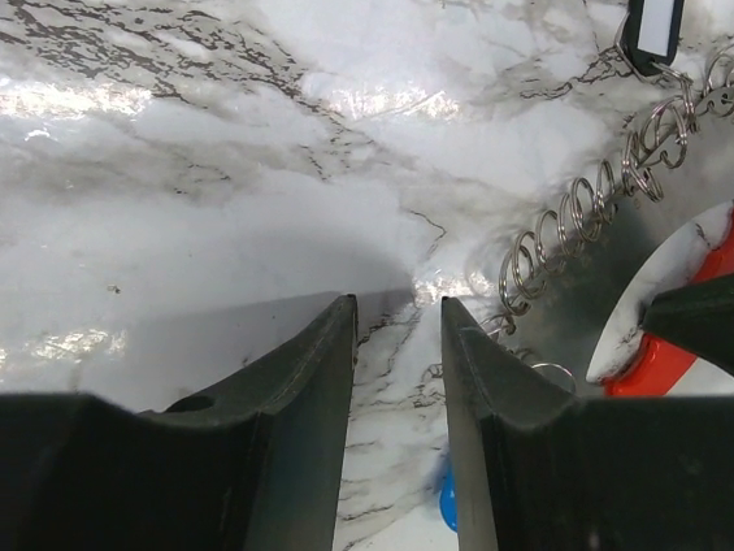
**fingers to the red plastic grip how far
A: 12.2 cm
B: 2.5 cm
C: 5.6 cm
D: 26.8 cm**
A

